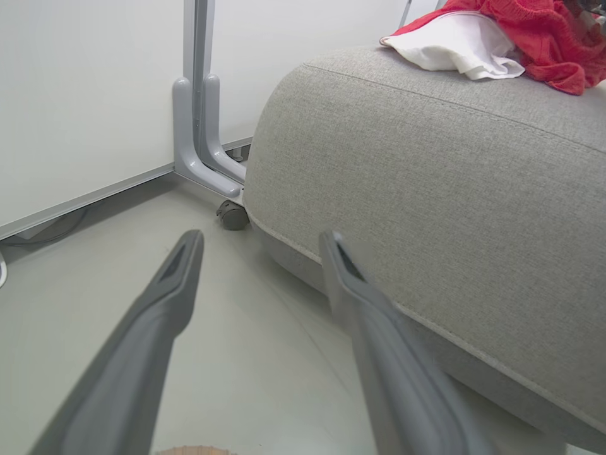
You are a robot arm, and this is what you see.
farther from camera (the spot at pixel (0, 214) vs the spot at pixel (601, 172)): the spot at pixel (0, 214)
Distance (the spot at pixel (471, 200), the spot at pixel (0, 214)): 55.9 cm
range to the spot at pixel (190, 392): 35.6 cm
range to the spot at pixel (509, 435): 39.7 cm
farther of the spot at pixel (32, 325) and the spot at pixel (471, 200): the spot at pixel (32, 325)
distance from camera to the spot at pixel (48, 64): 33.6 cm
